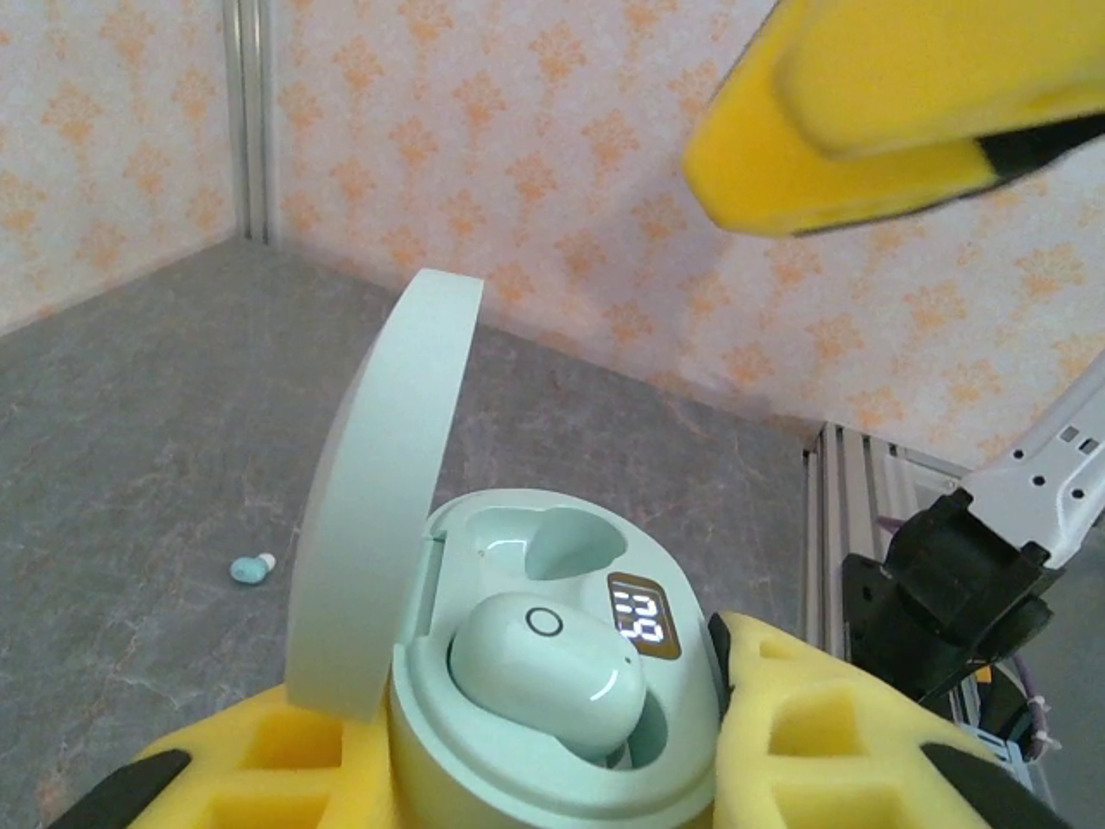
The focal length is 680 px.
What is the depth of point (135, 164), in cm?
67.2
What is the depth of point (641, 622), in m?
0.09
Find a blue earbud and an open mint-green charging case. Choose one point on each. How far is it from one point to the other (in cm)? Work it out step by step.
Blue earbud: pixel (252, 563), depth ~ 43.7 cm
Open mint-green charging case: pixel (501, 755), depth ~ 6.3 cm
Gap in the image plane ~ 19.5 cm
Depth gap = 43.7 - 6.3 = 37.4 cm
Straight-line distance = sqrt(gap in the image plane**2 + depth gap**2) = sqrt(19.5**2 + 37.4**2) = 42.2 cm
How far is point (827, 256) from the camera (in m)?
0.67
